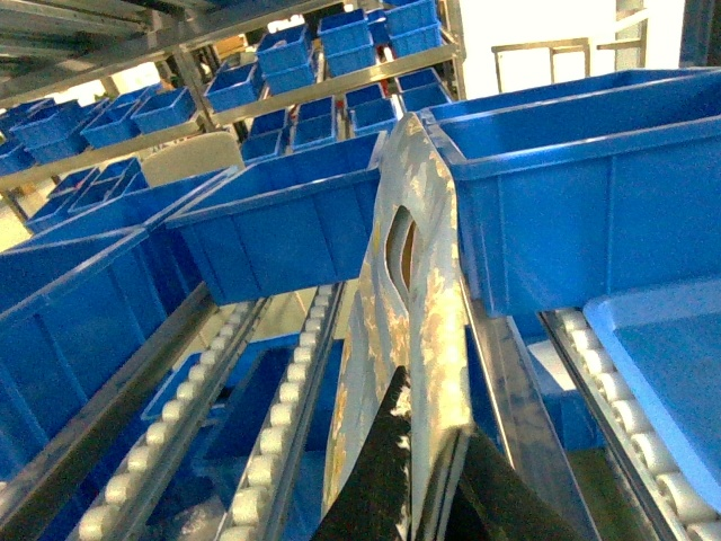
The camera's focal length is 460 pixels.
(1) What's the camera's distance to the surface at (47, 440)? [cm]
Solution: 49.7 centimetres.
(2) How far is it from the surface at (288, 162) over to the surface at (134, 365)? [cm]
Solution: 58.0 centimetres.
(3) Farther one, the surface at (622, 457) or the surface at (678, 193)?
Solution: The surface at (678, 193).
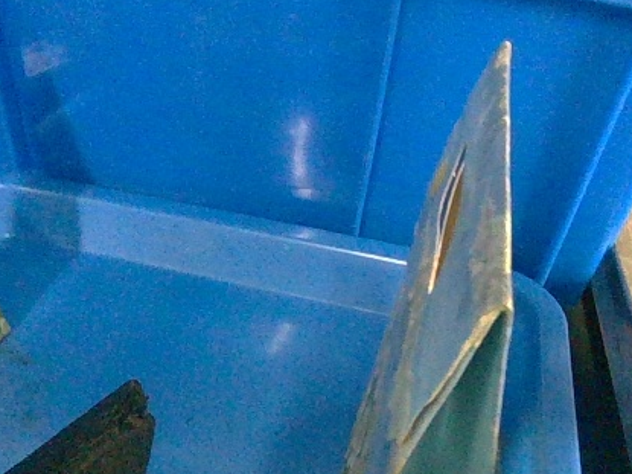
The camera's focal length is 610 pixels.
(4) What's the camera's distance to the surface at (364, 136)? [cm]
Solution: 28.1 centimetres.
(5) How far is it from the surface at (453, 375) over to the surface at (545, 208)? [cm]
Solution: 22.6 centimetres.
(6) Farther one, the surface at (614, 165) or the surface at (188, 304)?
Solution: The surface at (188, 304).
